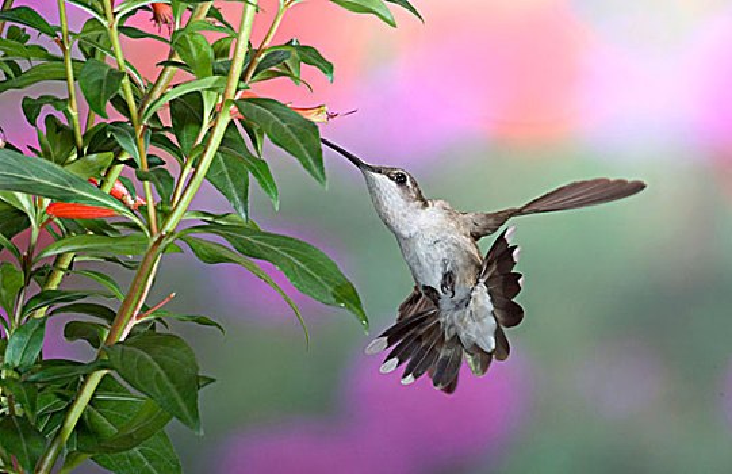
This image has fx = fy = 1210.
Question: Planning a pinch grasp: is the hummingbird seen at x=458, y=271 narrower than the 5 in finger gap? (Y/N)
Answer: Y.

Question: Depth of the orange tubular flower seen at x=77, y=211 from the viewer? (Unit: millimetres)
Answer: 312 mm.

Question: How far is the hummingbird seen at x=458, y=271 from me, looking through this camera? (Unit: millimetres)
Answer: 352 mm.

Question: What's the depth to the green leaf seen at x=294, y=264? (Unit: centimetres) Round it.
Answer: 29 cm.

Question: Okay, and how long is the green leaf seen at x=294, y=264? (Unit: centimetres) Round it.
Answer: 5 cm.

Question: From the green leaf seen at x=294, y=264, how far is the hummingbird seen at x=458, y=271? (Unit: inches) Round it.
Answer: 3 in.

